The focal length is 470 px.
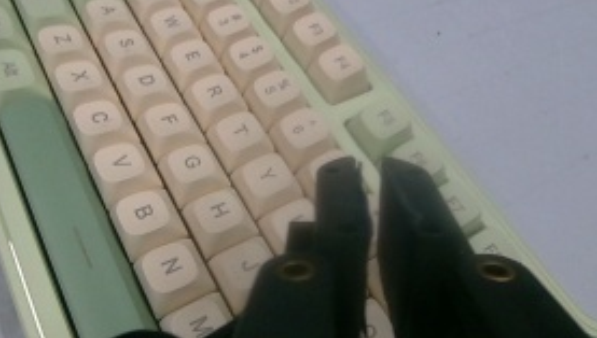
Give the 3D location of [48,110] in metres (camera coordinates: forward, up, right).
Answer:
(0.155, 0.018, -0.079)

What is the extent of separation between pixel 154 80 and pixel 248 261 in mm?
73

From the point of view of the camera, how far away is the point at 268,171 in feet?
0.491

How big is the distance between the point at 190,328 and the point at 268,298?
6.5 cm

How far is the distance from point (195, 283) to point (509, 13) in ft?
0.816

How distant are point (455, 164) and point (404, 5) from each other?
0.141 meters

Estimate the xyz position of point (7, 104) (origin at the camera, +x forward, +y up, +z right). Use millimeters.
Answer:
(156, 20, -92)

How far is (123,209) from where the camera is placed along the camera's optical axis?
0.137 meters

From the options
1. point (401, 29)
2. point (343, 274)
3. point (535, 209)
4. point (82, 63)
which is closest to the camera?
point (343, 274)

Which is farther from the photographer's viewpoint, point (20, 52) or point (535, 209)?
point (535, 209)

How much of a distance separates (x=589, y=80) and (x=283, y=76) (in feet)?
0.624

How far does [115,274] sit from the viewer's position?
12.8 cm

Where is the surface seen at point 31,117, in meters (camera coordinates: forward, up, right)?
(0.152, 0.016, -0.083)

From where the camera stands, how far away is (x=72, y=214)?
0.446 ft

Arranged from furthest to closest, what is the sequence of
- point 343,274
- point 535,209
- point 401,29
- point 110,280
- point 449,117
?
point 401,29 > point 449,117 > point 535,209 > point 110,280 > point 343,274

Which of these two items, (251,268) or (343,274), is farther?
(251,268)

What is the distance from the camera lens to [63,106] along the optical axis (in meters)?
0.158

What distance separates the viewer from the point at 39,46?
0.548ft

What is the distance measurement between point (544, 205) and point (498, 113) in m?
0.053

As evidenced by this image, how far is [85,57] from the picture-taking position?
0.555 ft

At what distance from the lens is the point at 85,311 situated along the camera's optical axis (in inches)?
4.80

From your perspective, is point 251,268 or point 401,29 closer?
point 251,268

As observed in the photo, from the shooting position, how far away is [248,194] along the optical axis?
0.480ft
